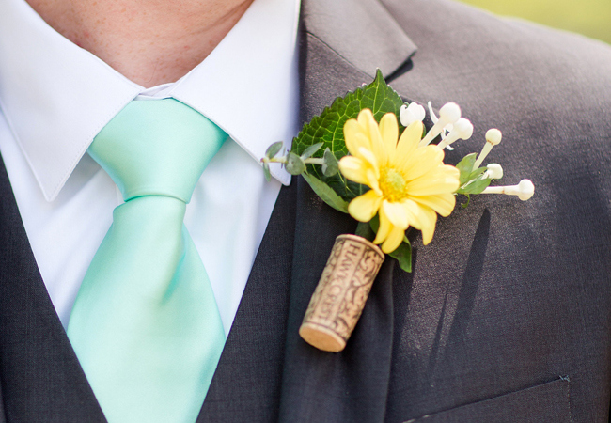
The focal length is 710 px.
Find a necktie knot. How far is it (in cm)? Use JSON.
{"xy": [157, 148], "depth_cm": 30.0}
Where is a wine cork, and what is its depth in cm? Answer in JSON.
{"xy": [341, 292], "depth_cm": 25.1}
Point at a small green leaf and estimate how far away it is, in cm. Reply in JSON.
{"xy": [326, 193], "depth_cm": 27.0}
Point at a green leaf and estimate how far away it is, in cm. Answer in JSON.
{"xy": [336, 129], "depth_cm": 28.3}
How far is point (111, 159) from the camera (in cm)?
30.4
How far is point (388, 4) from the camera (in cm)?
39.6
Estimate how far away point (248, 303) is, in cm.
29.2
